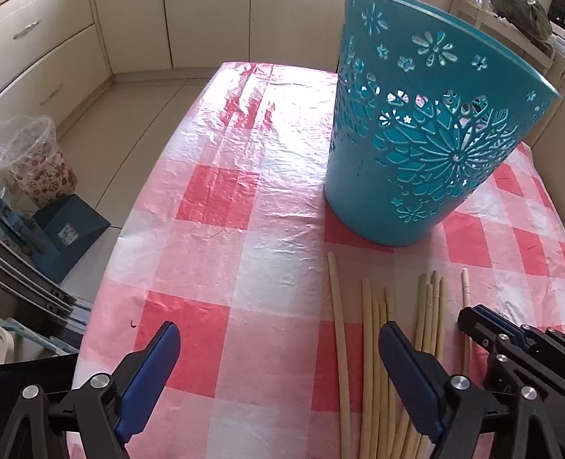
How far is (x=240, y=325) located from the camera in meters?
0.16

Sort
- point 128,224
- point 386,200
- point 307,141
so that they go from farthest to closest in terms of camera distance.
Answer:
point 307,141
point 128,224
point 386,200

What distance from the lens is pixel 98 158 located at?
83.0 cm

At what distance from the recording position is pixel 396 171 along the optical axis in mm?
139

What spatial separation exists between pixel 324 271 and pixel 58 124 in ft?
4.24

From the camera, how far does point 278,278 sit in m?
0.18

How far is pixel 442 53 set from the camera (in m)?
0.08

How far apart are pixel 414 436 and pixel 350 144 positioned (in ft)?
0.61

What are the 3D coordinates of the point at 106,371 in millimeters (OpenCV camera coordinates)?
(-106, 84, 125)

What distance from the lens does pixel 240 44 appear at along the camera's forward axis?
0.96 meters

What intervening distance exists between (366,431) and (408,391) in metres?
0.07

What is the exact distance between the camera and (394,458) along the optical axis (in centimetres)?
11.2

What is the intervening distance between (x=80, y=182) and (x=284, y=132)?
872 millimetres

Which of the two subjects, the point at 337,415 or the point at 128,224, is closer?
the point at 337,415

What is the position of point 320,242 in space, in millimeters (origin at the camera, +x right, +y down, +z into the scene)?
(27, 9, 195)

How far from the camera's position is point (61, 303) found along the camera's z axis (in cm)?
50.5

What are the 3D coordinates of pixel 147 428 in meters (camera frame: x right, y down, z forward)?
(-0.077, 0.112, 0.112)

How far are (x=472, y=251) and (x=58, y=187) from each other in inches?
39.59

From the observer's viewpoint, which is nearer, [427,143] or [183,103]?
[427,143]

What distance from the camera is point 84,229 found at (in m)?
0.65

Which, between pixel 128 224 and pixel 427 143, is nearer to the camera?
pixel 427 143

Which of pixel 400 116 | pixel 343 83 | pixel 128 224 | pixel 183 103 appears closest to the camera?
pixel 400 116

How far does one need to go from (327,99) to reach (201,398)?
0.32 metres
